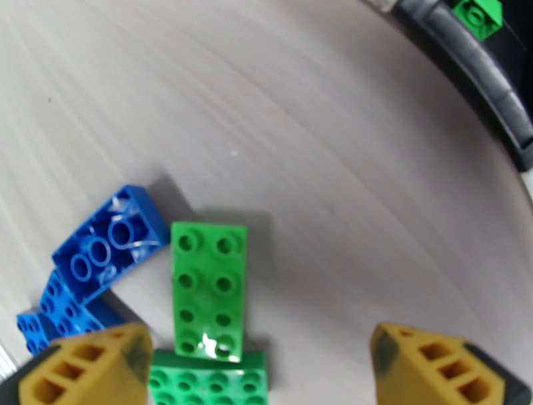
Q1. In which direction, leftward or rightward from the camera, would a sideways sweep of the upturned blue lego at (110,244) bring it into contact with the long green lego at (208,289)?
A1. Rightward

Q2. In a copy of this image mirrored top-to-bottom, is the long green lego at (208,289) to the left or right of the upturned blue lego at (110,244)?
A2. Right

